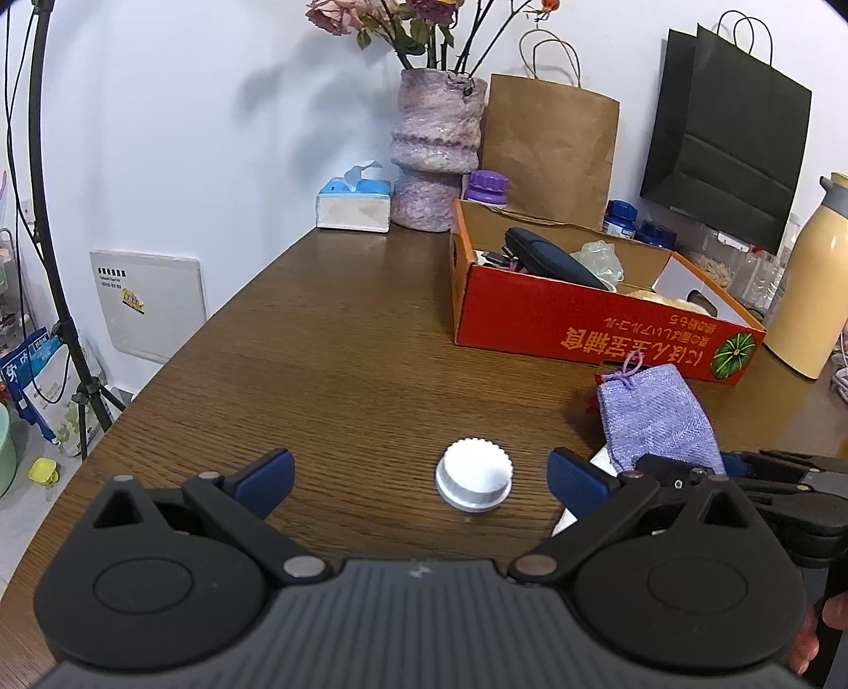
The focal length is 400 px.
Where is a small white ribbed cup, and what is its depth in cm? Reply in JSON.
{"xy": [475, 481], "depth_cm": 18.9}
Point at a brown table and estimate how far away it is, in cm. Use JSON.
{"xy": [329, 361], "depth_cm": 28.2}
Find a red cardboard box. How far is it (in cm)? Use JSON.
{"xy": [583, 313], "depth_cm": 29.1}
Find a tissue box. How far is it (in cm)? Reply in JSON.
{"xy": [354, 204], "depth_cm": 50.6}
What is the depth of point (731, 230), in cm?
46.4
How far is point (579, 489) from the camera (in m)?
0.110
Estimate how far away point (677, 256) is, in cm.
46.4
